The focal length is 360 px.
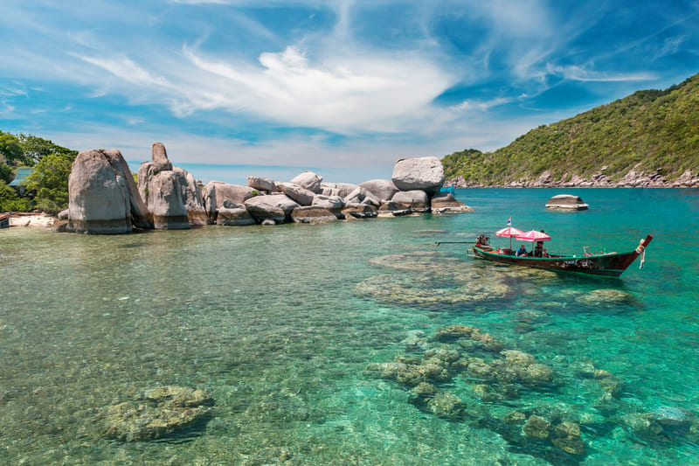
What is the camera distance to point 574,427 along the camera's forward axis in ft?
22.9

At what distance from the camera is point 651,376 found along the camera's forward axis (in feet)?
29.0

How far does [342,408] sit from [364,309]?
6.33 m

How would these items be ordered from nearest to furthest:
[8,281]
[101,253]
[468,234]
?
[8,281] < [101,253] < [468,234]

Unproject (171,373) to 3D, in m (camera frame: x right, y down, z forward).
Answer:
(-4.51, 3.57, 9.02)

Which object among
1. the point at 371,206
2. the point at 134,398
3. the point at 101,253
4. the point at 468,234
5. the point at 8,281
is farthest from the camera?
the point at 371,206

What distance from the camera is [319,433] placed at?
6.86 m

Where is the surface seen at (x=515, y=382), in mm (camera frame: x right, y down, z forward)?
(4003, 3593, 8555)

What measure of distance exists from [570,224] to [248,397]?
46.2 m

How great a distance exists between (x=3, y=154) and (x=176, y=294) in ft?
242

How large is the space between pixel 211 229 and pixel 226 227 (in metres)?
2.18

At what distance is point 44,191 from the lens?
4272cm

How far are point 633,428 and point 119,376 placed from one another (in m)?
11.5

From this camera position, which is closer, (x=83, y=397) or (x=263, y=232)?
(x=83, y=397)

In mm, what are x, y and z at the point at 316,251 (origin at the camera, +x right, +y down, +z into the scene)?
(-2513, 1407, 27281)

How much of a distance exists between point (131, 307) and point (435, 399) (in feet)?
40.7

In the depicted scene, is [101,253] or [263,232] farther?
[263,232]

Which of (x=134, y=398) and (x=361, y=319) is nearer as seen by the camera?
(x=134, y=398)

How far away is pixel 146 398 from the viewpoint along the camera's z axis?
789 cm

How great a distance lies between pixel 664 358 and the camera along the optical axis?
9688mm

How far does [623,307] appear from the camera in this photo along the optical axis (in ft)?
46.0

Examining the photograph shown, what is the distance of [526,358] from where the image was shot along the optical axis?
970 cm

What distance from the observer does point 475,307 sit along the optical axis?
14.1 meters
